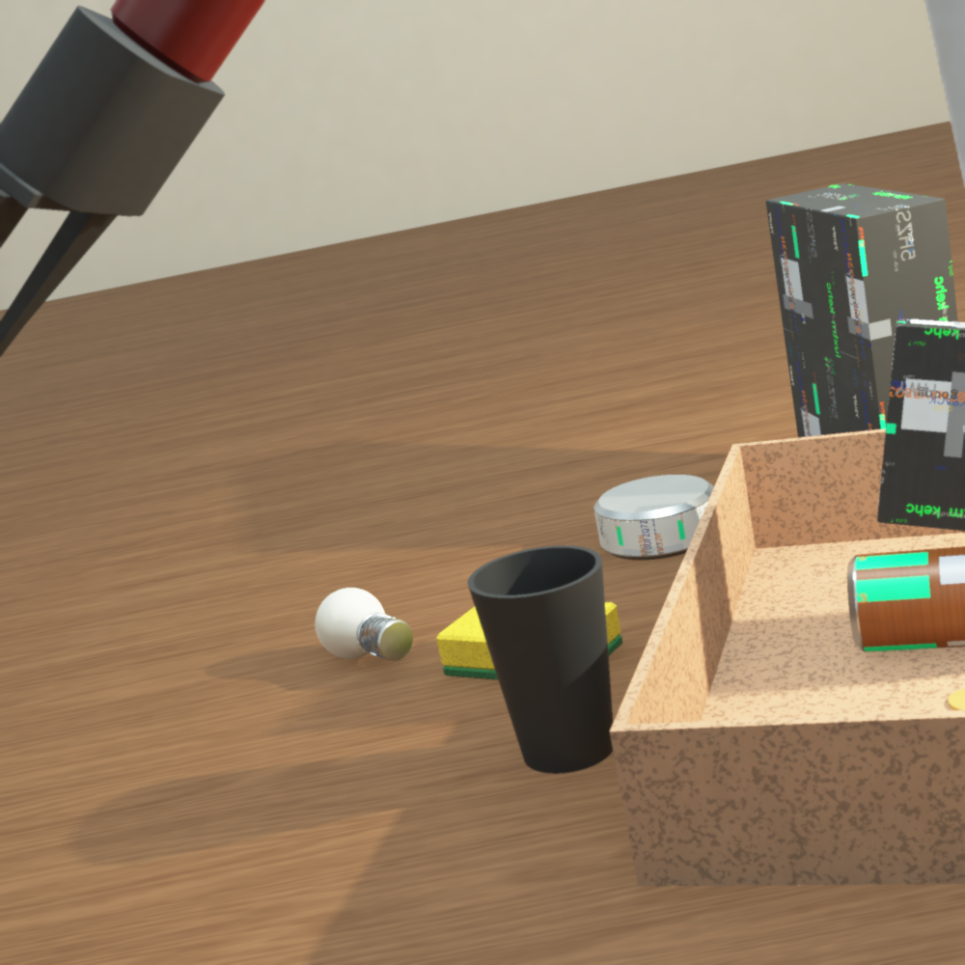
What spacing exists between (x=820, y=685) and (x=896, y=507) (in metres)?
0.10

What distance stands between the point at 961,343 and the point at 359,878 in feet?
1.30

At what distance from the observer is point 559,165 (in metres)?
3.13

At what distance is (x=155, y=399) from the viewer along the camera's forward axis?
75.84 inches

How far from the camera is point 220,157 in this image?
308.9cm

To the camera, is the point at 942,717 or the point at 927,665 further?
the point at 927,665

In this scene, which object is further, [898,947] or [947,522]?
[947,522]

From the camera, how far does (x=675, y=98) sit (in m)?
3.11

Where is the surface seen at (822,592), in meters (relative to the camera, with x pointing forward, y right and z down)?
(0.930, 0.206, 0.066)

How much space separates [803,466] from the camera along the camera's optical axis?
39.10 inches

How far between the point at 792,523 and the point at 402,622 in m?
0.27

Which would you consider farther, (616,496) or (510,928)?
(616,496)

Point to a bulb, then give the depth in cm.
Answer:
(360, 627), 94.4 cm

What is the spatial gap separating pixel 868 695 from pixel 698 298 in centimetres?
114.3

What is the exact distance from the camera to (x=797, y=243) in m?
1.05

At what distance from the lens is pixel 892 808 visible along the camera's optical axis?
62.1cm

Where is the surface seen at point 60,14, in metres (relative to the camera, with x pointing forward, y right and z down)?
(2.996, -0.824, -0.912)

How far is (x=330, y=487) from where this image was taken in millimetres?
1376
